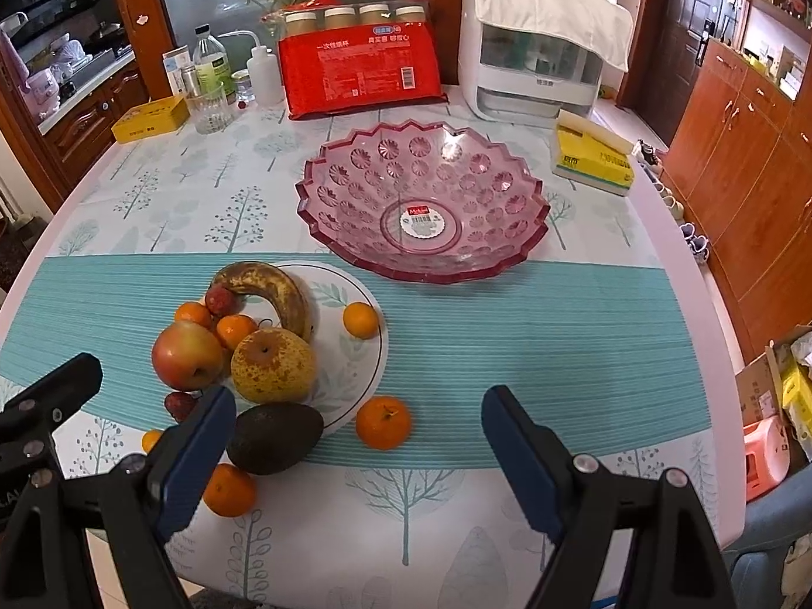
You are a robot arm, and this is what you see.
The yellow pear is at a depth of 10.7 inches.
Measured across, the yellow pear comes to 2.8 inches.
